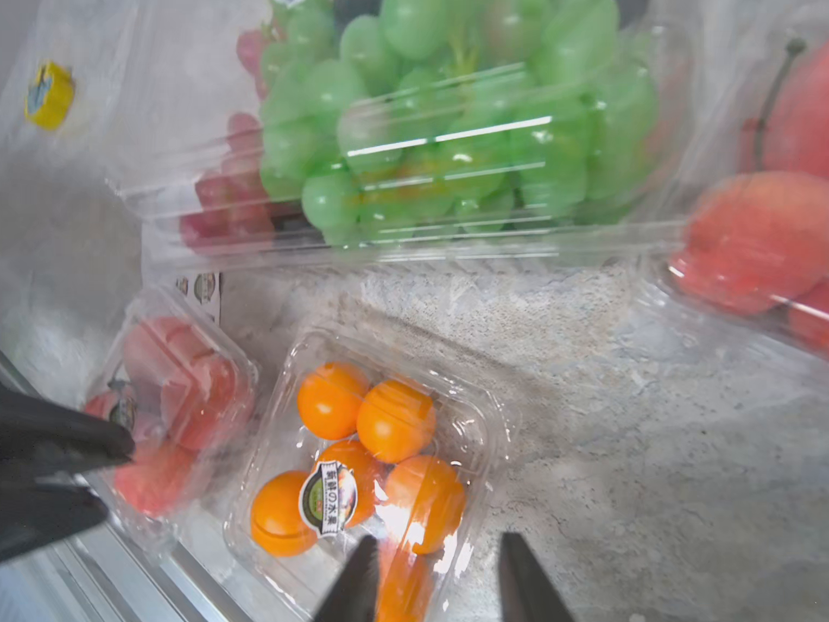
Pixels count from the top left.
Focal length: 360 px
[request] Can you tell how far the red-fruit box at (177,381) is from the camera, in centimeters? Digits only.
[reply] 17.7
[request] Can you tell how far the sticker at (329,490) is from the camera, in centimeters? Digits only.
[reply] 15.0
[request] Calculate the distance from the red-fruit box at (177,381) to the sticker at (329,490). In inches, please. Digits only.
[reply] 3.7
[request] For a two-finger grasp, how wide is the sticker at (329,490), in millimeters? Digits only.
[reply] 24
